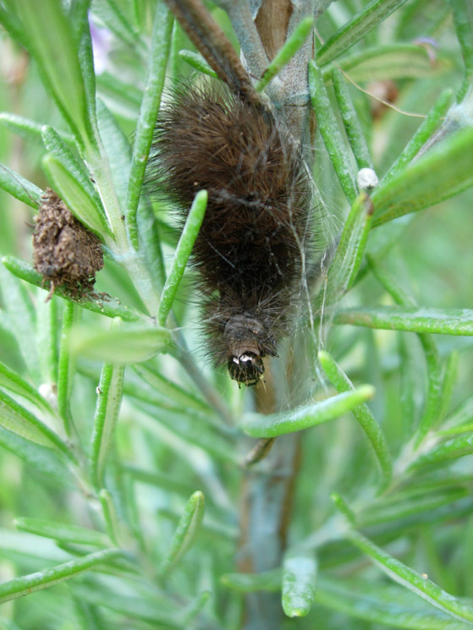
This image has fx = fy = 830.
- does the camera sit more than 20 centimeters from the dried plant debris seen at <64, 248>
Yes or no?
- No.
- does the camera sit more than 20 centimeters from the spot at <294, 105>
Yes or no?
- No.
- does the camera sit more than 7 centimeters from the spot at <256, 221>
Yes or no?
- Yes.
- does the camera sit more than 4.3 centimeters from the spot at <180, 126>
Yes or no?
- Yes.
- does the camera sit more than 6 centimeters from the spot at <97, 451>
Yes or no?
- Yes.
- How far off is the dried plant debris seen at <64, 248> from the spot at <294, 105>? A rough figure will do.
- I get 0.03 meters.
